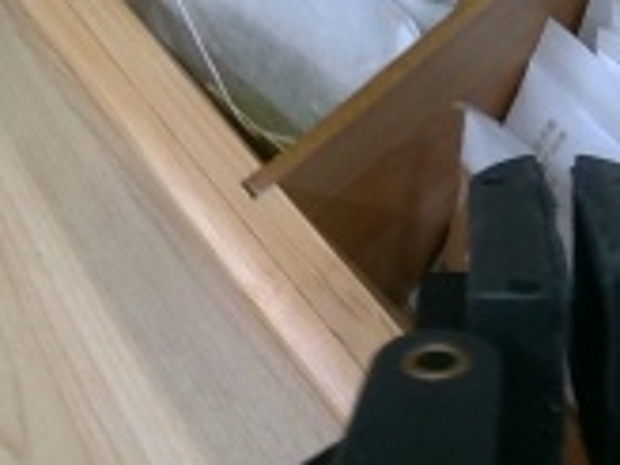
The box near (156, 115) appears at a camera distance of 12.0 cm.
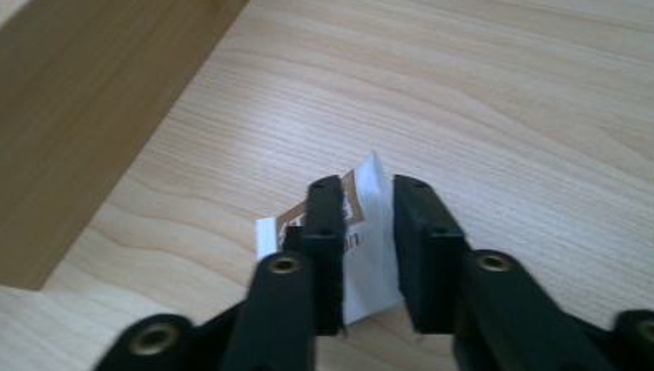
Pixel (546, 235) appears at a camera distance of 13.7 cm.
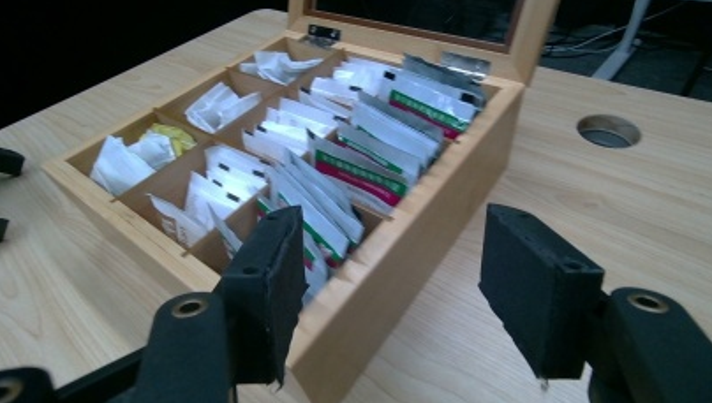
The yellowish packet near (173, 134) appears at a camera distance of 26.6 cm.
